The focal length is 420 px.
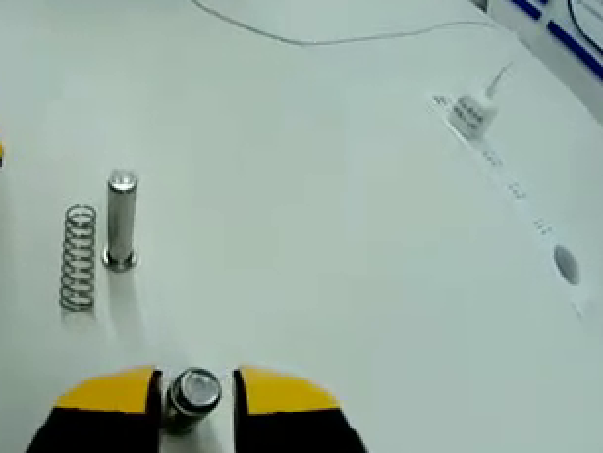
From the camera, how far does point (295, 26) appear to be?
40.9 centimetres

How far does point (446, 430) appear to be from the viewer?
7.56 inches

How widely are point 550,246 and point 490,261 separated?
0.101m

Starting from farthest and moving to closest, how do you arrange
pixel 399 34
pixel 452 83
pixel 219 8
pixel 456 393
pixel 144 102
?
pixel 399 34 > pixel 452 83 > pixel 219 8 > pixel 144 102 > pixel 456 393

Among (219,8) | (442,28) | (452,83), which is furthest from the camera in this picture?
(442,28)

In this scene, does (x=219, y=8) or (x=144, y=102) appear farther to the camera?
(x=219, y=8)

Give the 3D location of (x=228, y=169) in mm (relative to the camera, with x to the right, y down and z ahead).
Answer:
(-44, -34, 246)

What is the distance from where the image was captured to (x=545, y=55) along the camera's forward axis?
5.644 ft

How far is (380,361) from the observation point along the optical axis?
204 mm

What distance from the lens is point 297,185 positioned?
25.8 cm

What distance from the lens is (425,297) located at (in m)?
0.241

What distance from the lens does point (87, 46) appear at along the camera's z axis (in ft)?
0.910

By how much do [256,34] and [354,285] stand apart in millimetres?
269

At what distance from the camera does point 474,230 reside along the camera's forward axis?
0.298 meters

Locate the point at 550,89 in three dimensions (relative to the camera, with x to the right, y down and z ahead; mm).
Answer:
(496, -233, 662)

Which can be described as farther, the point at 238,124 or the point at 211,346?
the point at 238,124

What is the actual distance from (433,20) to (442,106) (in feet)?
1.023

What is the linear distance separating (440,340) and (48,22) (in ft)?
1.287

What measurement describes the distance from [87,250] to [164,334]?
0.177 ft

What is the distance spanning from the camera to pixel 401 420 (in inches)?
7.41

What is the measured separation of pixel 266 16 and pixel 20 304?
0.377m

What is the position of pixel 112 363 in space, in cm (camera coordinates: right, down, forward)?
(-7.5, 6.0, 15.5)

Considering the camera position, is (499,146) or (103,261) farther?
(499,146)
